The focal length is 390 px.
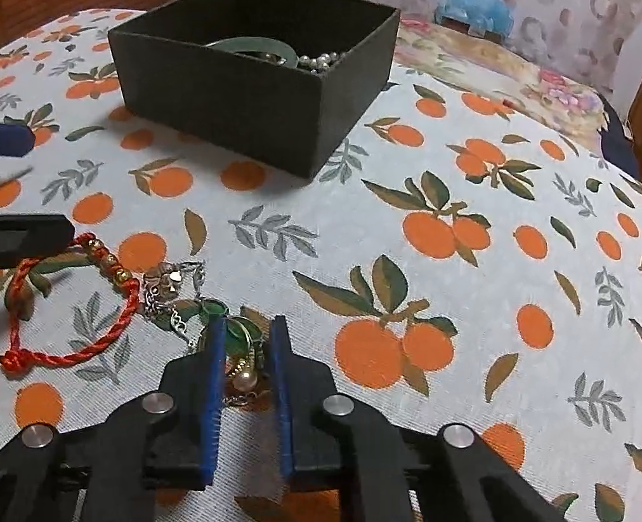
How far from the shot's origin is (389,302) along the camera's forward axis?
150mm

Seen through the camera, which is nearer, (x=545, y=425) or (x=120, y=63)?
(x=545, y=425)

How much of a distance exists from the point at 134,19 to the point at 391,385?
0.222 m

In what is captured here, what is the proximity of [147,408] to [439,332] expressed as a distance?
109 millimetres

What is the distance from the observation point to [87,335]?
12.3 cm

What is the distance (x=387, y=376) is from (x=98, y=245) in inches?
4.92

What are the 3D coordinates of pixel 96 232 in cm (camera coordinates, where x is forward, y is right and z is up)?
(15.1, -9.7, 1.1)

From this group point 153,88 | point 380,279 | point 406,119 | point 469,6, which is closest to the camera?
point 380,279

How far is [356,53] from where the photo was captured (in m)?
0.161

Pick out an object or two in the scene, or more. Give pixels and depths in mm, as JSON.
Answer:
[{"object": "orange-print tablecloth", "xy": [472, 312], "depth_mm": 151}]

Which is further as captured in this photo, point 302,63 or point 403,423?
point 302,63

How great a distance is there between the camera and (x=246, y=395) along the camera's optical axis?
4.78 inches

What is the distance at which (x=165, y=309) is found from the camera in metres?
0.135

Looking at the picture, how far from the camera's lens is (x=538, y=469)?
0.374ft

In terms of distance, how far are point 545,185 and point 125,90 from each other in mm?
258

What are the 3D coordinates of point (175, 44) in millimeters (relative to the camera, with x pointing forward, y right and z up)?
(151, -64, 100)

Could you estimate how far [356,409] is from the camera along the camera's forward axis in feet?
0.256

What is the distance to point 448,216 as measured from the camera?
0.596ft
